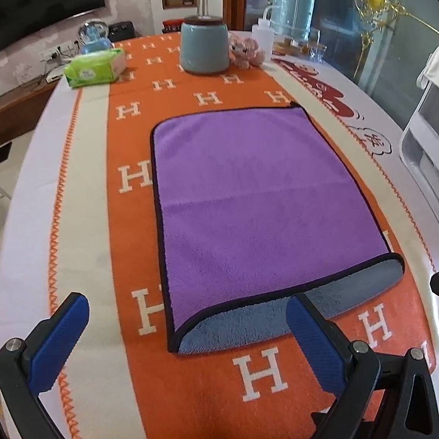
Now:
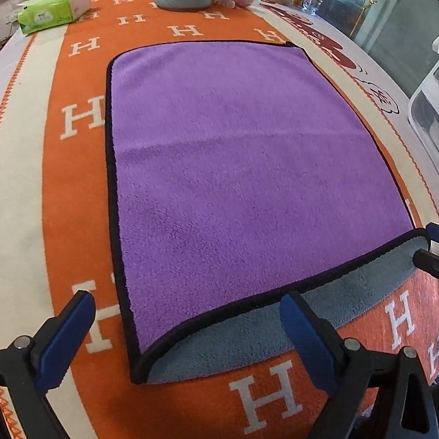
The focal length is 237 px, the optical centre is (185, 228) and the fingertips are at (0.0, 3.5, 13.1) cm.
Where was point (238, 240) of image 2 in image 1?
[240, 265]
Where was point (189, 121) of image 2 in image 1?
[211, 184]
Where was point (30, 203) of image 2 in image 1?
[99, 235]
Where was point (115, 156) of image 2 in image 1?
[162, 209]
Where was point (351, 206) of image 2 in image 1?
[327, 239]
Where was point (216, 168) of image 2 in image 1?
[228, 218]
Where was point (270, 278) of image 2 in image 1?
[260, 289]
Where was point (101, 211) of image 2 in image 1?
[152, 244]
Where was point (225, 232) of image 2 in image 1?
[232, 259]
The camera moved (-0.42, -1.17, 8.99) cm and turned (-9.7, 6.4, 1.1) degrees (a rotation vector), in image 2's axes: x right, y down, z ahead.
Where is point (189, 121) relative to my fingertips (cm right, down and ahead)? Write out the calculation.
Match in image 1: (211, 184)
Lens distortion: too large to triangulate
Depth by eye ≈ 18.5 cm
Right of the camera ≈ 0.4 cm
Down from the camera ≈ -9.0 cm
From the fingertips = (right, down, depth) - fingertips = (0.4, -9.0, 18.5) - (0.0, 3.5, 13.1) = (0.4, -12.5, 5.4) cm
If I closed now, would that point be between the fingertips? no
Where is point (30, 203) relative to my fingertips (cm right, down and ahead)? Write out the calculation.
Match in image 1: (99, 235)
Lens distortion: too large to triangulate
Depth by eye ≈ 15.8 cm
Right of the camera ≈ -12.3 cm
Down from the camera ≈ -2.0 cm
From the fingertips = (right, down, depth) - fingertips = (-12.3, -2.0, 15.8) - (0.0, 3.5, 13.1) = (-12.3, -5.5, 2.7) cm
If I closed now, would that point be between the fingertips? no
